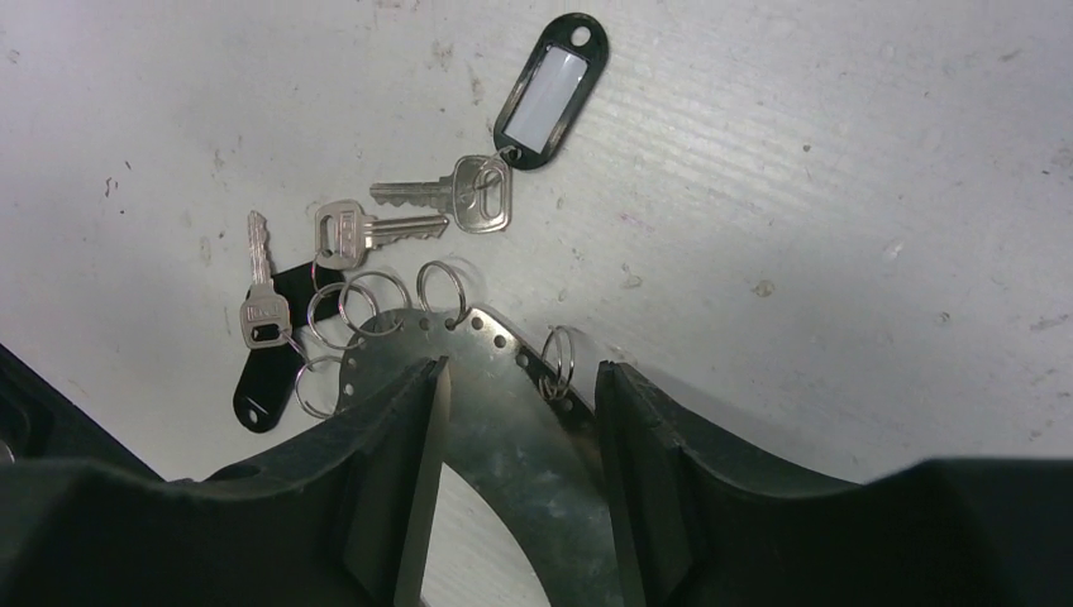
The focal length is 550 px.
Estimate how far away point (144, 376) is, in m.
0.243
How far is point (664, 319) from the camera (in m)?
0.163
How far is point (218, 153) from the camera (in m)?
0.215
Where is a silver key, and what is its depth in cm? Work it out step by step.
Location: (266, 310)
Edge pixels: (248, 217), (269, 347)
Span in the image = √((269 − 248)² + (347 − 217)²) = 132 px
Real span ≈ 5.1 cm
Depth = focal length × real span / span in the image = 550 × 5.1 / 132 = 21.2 cm
